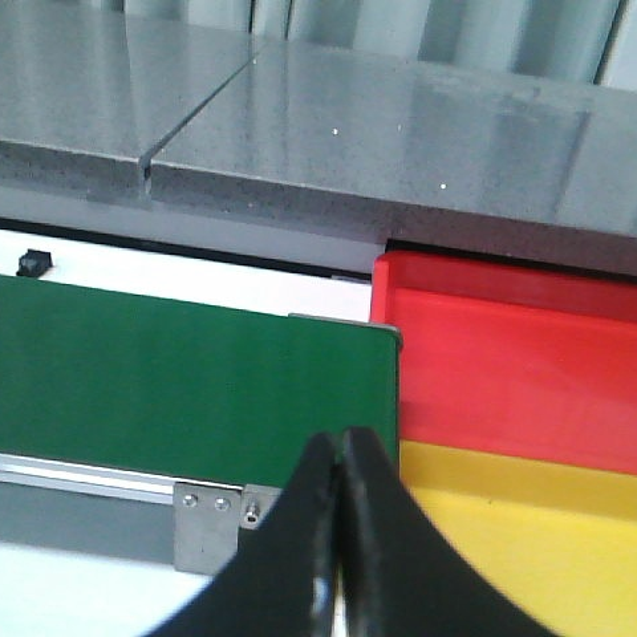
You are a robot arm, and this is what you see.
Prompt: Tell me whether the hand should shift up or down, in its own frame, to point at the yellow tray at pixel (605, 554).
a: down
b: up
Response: a

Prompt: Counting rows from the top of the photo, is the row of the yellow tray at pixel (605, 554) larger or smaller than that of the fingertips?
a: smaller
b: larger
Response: b

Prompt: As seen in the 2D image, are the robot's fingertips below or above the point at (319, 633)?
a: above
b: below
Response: a

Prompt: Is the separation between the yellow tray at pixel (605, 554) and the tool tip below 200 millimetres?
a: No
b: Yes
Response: a

